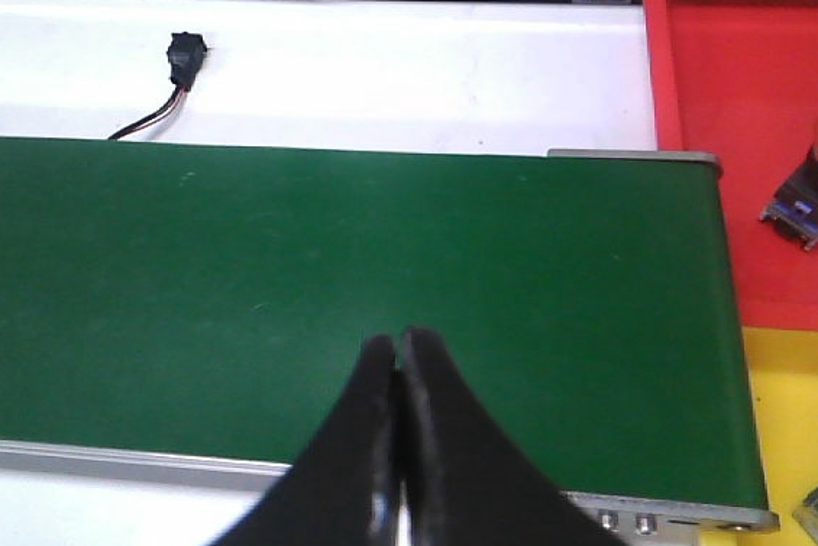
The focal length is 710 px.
### To move the yellow tray near (807,374) farther from the frame's centre, would a right or left pan of the camera help?
Left

### If the robot shifts sideways to the camera's left, does it go away from or toward the yellow tray near (807,374)?
Away from

